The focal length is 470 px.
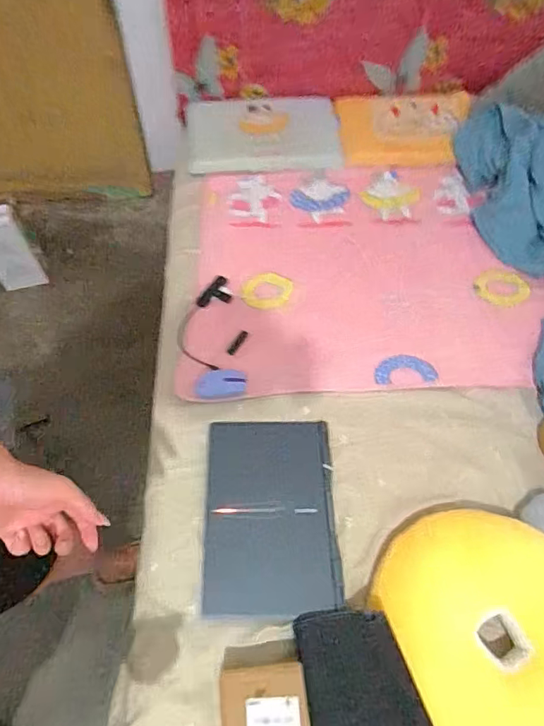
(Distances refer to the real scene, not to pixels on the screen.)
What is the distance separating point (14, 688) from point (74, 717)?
6.48 inches

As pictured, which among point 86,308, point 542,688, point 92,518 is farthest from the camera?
point 86,308

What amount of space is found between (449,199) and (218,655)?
4.027 feet

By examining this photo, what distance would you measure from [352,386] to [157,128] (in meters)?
1.128

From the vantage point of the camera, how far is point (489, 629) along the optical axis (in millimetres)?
832

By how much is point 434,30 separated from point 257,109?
0.542 meters

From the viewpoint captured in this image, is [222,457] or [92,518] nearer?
[92,518]

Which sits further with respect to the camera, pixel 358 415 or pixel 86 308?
pixel 86 308

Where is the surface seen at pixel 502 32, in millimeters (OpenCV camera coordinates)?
(643, -930, 1328)

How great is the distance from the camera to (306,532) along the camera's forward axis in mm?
895

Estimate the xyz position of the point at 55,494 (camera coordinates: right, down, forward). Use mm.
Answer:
(-224, 134, 472)

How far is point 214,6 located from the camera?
1181 mm

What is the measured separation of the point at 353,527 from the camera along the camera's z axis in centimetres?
90.8

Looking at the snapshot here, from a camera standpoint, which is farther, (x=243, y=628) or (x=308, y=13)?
(x=308, y=13)

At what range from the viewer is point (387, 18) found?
4.345 feet

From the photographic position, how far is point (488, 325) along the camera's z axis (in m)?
1.143

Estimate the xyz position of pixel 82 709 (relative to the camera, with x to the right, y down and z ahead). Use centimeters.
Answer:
(-44.7, 80.5, 109.8)

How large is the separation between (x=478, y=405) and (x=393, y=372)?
7.32 inches

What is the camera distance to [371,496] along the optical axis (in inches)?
37.19

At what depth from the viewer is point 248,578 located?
868 millimetres

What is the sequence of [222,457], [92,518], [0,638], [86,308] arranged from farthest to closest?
[86,308] → [0,638] → [222,457] → [92,518]

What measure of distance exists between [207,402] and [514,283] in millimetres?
805

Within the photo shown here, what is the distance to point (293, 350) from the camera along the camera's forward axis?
109.4 centimetres
